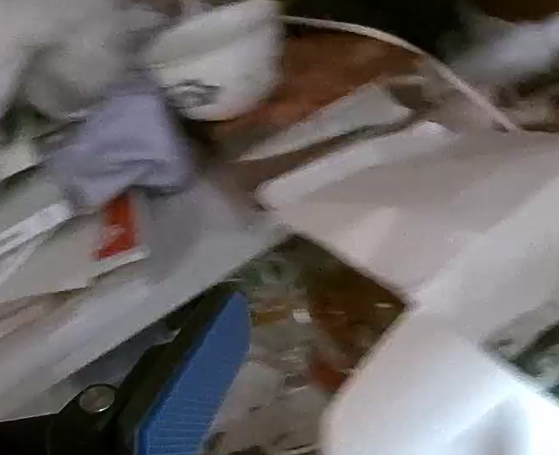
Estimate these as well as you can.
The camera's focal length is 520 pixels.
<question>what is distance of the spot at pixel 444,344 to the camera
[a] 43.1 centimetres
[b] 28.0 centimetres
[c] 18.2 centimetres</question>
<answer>[c]</answer>
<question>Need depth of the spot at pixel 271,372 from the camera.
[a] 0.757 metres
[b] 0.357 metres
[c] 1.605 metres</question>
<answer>[b]</answer>
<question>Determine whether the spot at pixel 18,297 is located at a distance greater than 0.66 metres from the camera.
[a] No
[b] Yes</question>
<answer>[a]</answer>
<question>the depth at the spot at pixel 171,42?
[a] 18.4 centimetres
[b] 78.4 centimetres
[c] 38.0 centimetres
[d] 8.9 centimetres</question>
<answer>[c]</answer>
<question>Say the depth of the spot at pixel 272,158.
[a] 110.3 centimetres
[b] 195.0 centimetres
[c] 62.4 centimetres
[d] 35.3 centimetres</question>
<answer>[d]</answer>
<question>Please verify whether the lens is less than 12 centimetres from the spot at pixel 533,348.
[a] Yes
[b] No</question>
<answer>[b]</answer>
